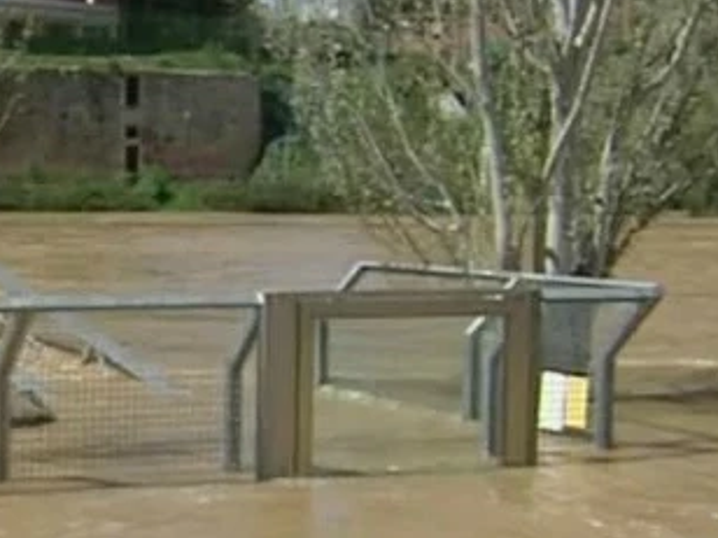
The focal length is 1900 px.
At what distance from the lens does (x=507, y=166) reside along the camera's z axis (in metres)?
11.2

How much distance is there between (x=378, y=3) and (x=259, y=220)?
32.6 meters

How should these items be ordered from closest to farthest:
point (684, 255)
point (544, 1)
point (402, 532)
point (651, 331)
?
1. point (402, 532)
2. point (544, 1)
3. point (651, 331)
4. point (684, 255)

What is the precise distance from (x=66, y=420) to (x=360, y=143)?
9.96ft

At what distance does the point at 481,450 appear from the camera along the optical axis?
9105mm

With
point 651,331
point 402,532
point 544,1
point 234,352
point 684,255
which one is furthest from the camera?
point 684,255

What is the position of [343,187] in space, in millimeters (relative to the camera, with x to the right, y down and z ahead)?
(-98, -527, 12239)

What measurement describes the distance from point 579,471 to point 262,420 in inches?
62.1

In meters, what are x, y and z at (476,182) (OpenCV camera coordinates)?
(0.73, -0.53, 11.77)

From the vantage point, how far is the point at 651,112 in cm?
1178

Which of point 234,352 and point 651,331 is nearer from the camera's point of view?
point 234,352

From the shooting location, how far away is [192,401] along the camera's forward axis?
975 cm

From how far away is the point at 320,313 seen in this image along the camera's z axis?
8415mm

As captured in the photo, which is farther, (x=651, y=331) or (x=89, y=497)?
(x=651, y=331)

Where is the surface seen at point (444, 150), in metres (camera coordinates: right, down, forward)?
(0.54, -0.76, 12.07)

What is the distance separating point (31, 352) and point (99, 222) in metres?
32.3

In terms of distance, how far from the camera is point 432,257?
1202 cm

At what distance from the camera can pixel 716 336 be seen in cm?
1779

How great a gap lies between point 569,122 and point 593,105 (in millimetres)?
727

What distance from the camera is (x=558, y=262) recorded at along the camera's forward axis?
1129 cm

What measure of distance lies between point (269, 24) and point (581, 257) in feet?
8.60

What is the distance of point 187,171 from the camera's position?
52.4 meters

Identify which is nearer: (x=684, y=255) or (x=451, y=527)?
(x=451, y=527)
